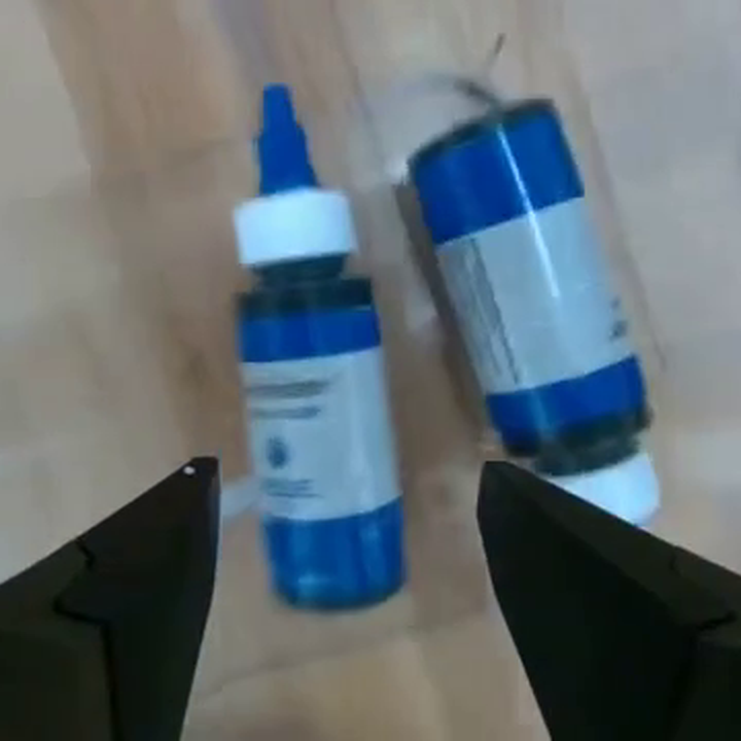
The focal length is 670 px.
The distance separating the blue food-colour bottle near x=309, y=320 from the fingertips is 5.6 cm.
